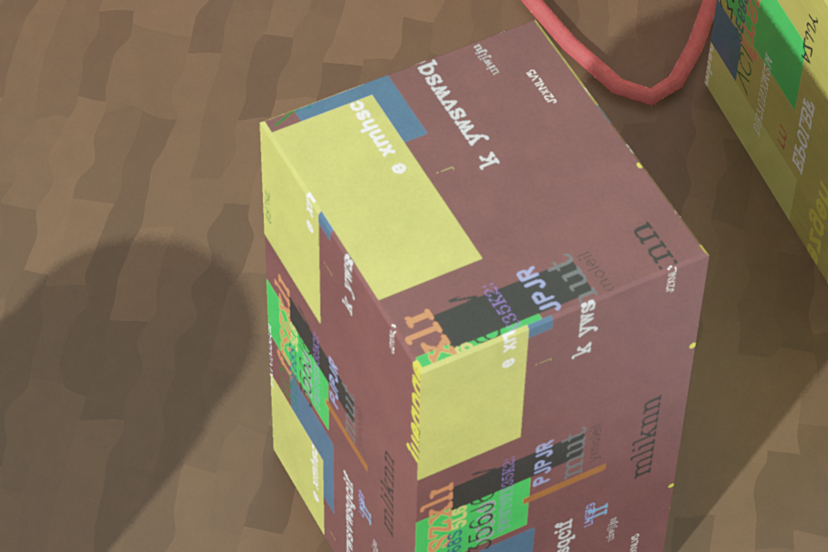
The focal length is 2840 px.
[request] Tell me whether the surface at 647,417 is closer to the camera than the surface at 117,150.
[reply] yep
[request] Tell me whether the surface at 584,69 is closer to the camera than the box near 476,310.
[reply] nope
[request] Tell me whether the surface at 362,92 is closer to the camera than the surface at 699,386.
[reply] yep
